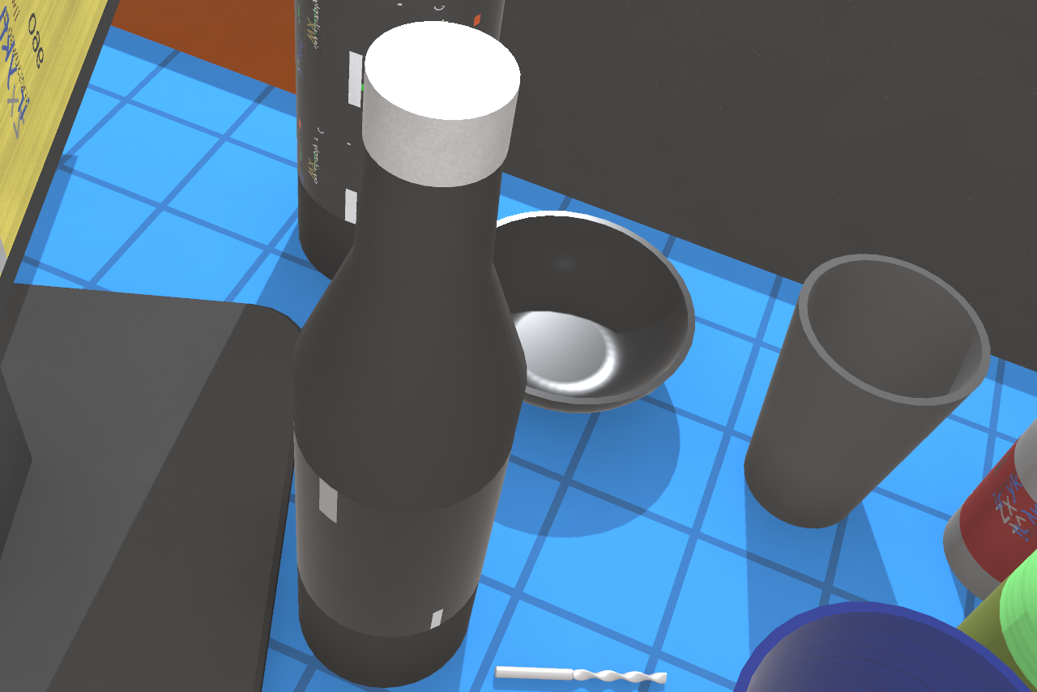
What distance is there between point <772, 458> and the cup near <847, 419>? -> 50 millimeters
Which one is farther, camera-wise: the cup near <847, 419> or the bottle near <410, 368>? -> the cup
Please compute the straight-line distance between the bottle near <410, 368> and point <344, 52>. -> 176 millimeters
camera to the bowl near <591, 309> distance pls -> 490 millimeters
